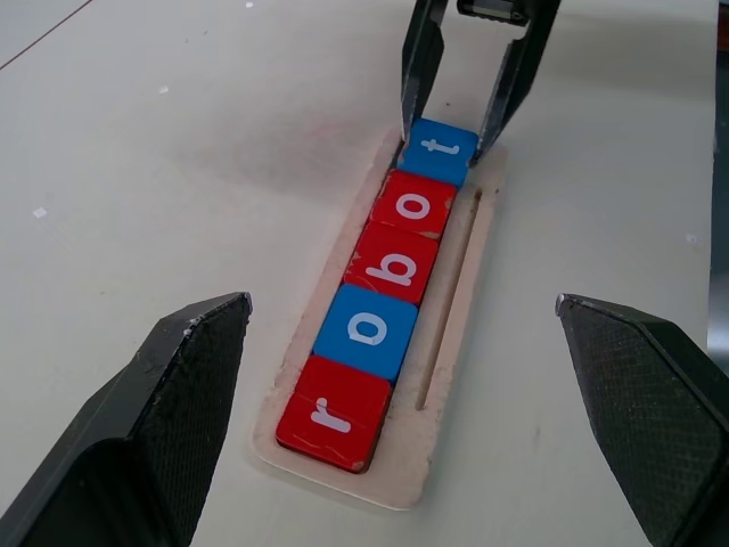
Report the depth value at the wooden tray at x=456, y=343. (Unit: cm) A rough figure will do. It's about 17 centimeters away.
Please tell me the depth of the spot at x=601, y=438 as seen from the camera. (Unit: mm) Roughly 86 millimeters from the viewpoint.
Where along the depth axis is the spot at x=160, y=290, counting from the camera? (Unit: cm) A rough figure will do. It's about 19 centimeters away.
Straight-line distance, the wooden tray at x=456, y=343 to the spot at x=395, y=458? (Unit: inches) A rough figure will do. Around 2 inches, point to point.
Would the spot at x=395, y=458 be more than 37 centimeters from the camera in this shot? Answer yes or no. no
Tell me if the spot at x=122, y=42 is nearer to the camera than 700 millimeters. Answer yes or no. yes
